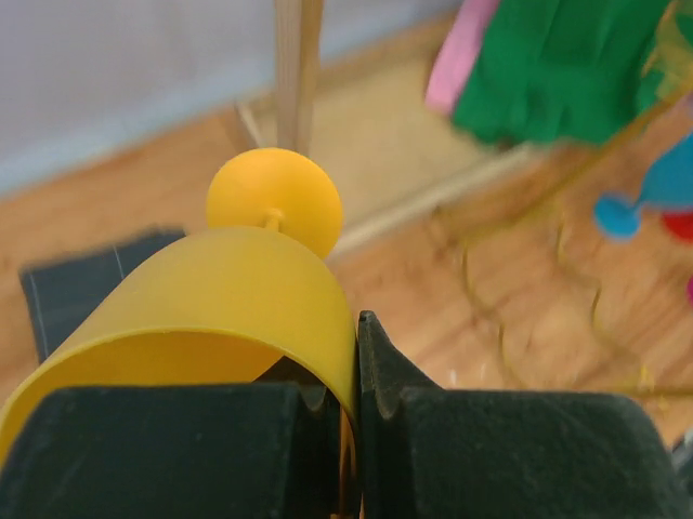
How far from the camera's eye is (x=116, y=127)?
22.18 inches

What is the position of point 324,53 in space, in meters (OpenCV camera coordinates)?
(-0.045, -0.329, 0.658)

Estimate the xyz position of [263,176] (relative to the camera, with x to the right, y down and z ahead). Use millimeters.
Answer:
(-46, -45, 217)

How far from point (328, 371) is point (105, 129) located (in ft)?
1.989

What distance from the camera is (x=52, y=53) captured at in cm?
43.9

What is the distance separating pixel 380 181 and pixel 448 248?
131mm

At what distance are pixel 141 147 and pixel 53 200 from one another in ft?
0.408

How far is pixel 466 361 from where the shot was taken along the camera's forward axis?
530 millimetres

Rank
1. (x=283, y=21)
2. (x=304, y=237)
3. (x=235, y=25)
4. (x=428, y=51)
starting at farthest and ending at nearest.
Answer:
1. (x=428, y=51)
2. (x=235, y=25)
3. (x=283, y=21)
4. (x=304, y=237)

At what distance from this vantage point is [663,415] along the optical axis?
1.782 feet

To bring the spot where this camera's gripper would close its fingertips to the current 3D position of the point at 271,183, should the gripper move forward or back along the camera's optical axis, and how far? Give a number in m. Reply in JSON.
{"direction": "forward", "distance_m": 0.069}

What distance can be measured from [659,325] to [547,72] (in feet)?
1.282

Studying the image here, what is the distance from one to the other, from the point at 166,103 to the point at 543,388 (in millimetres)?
631

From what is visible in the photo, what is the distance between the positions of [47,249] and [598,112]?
2.401ft

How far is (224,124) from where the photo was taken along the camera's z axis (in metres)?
0.584

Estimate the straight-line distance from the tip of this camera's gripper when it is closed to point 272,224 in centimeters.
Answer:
9.0

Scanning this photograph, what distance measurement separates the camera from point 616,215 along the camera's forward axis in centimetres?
62.4

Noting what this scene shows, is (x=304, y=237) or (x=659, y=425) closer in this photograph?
(x=304, y=237)

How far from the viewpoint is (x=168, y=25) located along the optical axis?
48.5cm

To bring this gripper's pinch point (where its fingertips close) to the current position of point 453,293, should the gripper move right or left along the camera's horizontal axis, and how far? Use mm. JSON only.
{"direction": "right", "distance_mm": 132}

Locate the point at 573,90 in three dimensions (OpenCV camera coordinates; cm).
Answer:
(30.9, -24.3, 58.7)

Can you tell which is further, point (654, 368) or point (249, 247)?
point (654, 368)

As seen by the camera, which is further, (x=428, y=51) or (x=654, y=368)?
(x=428, y=51)

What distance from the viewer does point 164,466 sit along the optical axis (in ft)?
0.098

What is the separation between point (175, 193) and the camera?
1.786ft

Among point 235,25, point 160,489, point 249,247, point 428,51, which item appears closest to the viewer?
point 160,489

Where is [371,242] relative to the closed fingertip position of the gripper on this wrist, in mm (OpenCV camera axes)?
(25, -46, 406)
